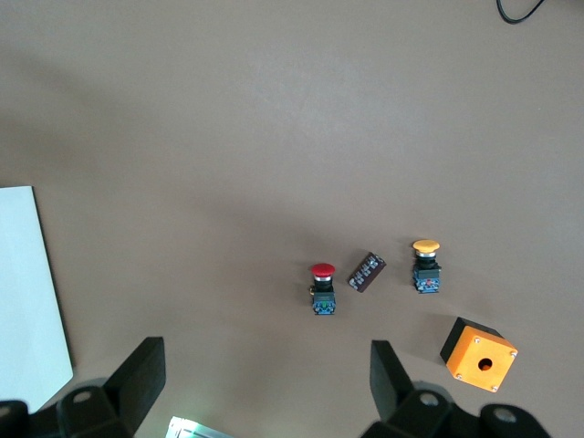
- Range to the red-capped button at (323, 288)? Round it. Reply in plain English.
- 22 inches or so.
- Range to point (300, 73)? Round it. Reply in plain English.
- 21 inches or so.
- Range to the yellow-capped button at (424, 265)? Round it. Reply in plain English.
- 22 inches or so.
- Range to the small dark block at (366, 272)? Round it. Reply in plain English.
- 22 inches or so.
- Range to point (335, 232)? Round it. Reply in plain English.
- 22 inches or so.
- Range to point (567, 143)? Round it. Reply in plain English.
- 21 inches or so.
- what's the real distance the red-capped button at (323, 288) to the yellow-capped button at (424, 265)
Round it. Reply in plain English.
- About 6 inches.
